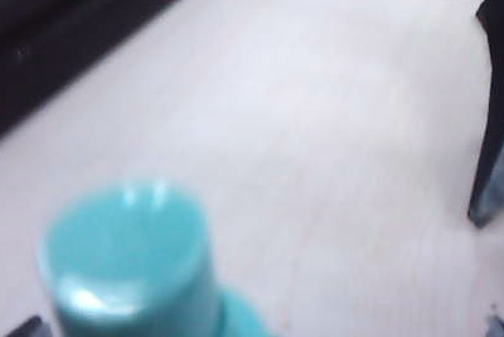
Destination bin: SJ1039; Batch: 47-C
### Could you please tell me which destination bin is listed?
SJ1039

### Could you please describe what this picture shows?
A blurry close-up shows a glossy teal cap or lid in front of a pale surface, with dark objects at the edges of the view.

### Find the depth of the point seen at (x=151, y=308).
0.049 m

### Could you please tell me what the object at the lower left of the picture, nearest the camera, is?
It appears to be a shiny teal cap, probably the top of a bottle.

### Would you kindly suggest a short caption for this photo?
Teal cap above a pale surface

